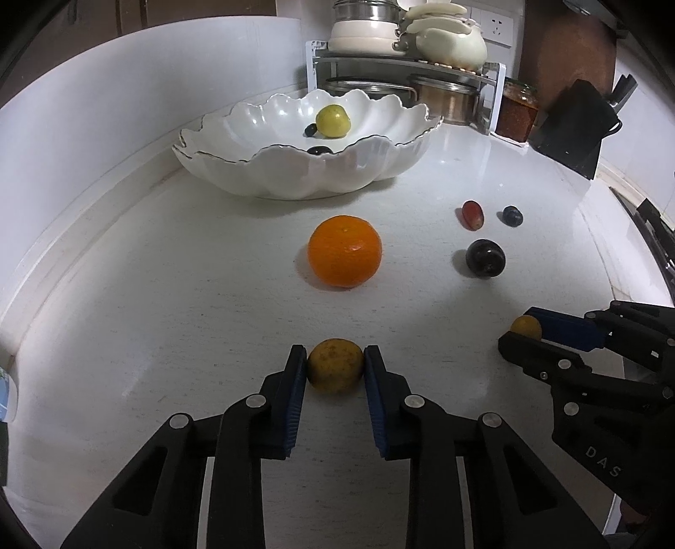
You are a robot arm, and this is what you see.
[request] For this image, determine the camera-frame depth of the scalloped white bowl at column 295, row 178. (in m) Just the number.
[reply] 0.167
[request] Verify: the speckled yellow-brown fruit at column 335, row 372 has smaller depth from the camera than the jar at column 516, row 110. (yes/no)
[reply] Yes.
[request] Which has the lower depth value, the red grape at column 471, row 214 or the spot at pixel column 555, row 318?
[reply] spot at pixel column 555, row 318
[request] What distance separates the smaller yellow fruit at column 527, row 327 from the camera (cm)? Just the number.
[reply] 11.6
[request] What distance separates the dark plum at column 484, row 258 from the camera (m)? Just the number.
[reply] 0.150
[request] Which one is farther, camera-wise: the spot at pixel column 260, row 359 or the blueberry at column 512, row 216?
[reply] blueberry at column 512, row 216
